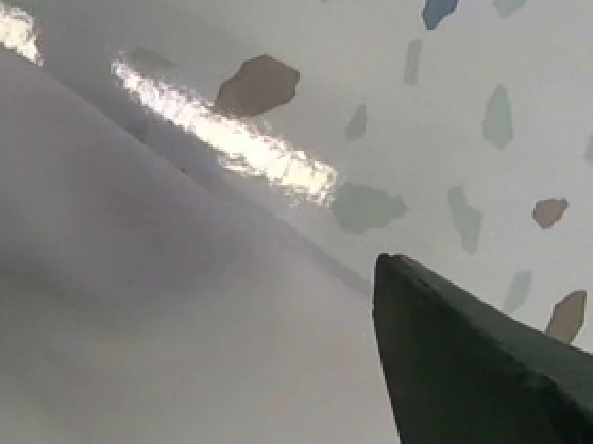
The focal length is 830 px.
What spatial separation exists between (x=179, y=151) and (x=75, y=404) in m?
0.058

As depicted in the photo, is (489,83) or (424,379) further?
(489,83)

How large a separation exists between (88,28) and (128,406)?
0.270 feet

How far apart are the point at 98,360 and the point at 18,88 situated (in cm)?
6.1

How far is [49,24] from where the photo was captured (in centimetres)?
15.6

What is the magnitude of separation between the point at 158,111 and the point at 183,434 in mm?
74

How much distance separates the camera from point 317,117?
0.619 ft

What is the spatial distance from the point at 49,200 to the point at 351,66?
7.5cm

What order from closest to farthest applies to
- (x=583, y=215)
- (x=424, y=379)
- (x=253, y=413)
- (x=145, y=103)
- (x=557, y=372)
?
(x=557, y=372) → (x=424, y=379) → (x=145, y=103) → (x=253, y=413) → (x=583, y=215)

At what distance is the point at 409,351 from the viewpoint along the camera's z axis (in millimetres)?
133

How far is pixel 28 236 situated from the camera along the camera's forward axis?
15.4 centimetres

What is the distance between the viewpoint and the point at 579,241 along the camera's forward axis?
0.235 meters

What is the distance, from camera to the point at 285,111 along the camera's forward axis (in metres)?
0.185

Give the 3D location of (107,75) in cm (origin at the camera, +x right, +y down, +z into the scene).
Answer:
(-3.9, -3.0, 16.4)

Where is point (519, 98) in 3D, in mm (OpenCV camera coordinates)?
(54, -31, 212)

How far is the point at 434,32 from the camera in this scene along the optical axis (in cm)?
19.6

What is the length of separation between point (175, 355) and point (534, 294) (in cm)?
10.2

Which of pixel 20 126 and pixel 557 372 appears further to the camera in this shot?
pixel 20 126

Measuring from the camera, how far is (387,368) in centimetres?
14.5

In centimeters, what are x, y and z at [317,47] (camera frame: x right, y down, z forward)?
(0.5, -3.9, 18.4)

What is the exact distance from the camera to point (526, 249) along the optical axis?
0.227 metres

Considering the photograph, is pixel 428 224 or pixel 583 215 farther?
pixel 583 215

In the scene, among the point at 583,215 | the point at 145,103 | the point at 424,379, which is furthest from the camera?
the point at 583,215
